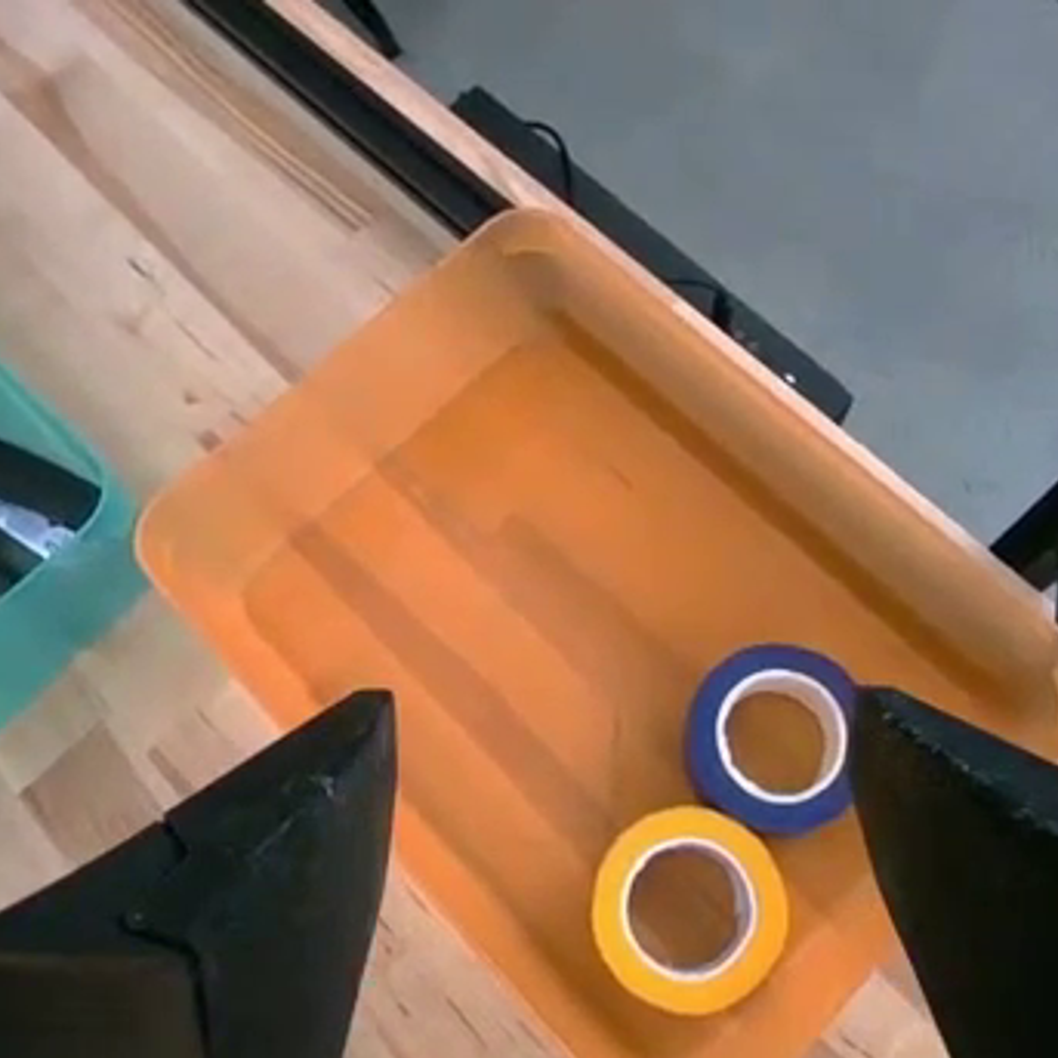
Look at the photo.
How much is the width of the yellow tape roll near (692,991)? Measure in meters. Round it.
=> Around 0.06 m
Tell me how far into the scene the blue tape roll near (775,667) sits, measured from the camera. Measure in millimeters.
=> Around 339 mm
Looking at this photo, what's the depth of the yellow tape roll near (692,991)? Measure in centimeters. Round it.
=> Around 30 cm
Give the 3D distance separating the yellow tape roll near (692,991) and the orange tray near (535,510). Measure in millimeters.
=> Around 178 mm
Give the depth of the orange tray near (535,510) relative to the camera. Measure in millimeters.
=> Around 387 mm
